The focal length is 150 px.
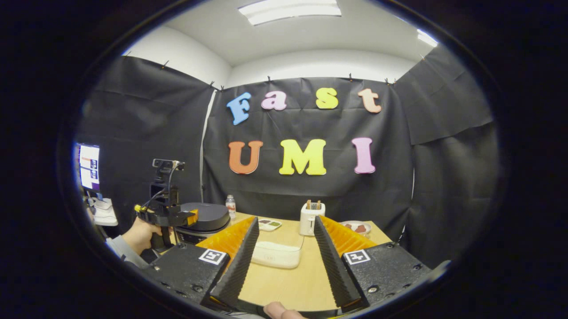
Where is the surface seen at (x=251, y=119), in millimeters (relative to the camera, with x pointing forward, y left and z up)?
(1225, 311, 445)

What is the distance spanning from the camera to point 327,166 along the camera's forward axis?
102.7cm

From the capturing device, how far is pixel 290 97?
1201 millimetres

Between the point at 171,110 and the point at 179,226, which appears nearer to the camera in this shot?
the point at 179,226

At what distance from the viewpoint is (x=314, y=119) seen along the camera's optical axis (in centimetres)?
112.1

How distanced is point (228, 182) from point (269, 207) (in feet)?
1.41

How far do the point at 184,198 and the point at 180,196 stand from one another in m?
0.05

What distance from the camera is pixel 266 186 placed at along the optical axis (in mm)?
1086

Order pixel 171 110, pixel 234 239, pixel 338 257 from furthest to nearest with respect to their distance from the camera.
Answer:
pixel 171 110, pixel 234 239, pixel 338 257

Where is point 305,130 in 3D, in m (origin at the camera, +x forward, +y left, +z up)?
(1.126, -0.162, 0.302)

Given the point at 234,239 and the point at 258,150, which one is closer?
the point at 234,239

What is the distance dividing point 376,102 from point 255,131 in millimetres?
1158

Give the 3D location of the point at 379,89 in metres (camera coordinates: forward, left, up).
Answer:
(1.010, -0.944, 0.836)

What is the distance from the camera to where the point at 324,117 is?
1105 mm

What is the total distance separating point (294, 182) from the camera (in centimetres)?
105.6

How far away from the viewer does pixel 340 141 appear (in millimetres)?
1043

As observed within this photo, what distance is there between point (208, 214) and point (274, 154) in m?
0.77

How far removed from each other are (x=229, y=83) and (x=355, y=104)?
1778mm

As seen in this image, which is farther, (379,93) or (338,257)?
(379,93)

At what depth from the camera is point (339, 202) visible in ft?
3.14

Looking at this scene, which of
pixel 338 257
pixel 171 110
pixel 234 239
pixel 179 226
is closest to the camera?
pixel 338 257

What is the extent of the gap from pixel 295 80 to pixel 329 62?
26.13 inches

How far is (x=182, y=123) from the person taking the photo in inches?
42.20
